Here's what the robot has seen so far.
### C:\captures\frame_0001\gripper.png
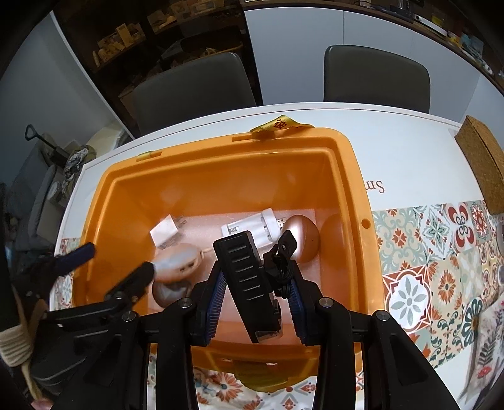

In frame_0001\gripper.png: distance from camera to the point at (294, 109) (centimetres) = 39.6
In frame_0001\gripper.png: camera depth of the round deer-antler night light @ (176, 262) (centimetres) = 22.0
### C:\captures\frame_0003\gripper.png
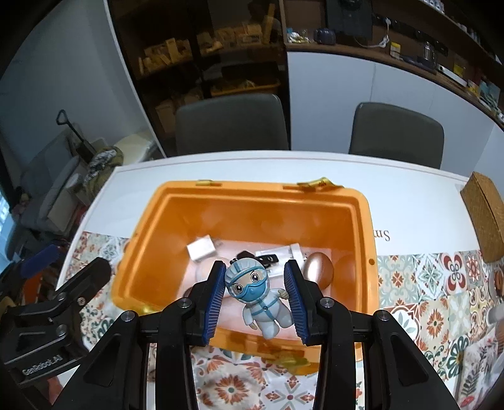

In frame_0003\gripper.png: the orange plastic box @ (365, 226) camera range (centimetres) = 19.2
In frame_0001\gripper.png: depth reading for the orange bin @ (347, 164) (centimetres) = 14.2
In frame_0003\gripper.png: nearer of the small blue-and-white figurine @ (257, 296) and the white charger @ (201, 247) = small blue-and-white figurine
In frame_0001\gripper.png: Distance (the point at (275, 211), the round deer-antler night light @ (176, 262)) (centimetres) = 15.2
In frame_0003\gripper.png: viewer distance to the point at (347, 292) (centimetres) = 19.9
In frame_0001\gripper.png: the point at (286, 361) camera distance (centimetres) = 9.4
